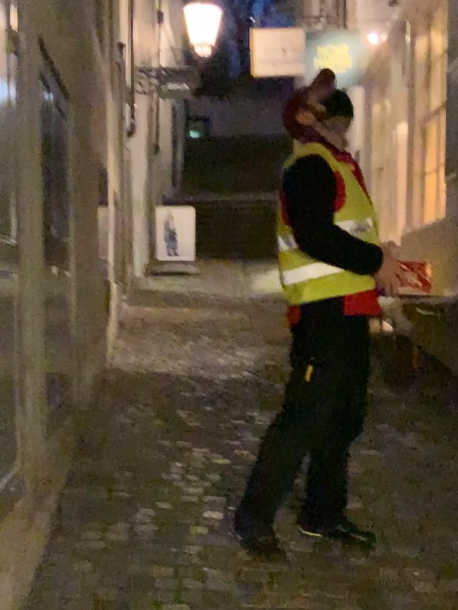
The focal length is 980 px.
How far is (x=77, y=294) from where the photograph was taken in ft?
14.7

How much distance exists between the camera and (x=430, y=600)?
3.14 m

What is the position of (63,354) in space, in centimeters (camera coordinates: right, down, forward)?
(-73, 22, 431)

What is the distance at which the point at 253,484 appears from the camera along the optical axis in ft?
11.8

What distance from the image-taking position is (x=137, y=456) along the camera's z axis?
4.64m

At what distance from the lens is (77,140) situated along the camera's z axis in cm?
447

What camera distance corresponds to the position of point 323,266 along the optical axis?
3.49 meters

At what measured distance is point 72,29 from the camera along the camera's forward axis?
4337 mm

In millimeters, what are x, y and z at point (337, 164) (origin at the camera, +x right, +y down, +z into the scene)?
(381, -495, 3548)

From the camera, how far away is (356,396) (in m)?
3.63

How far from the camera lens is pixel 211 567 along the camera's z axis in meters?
3.35
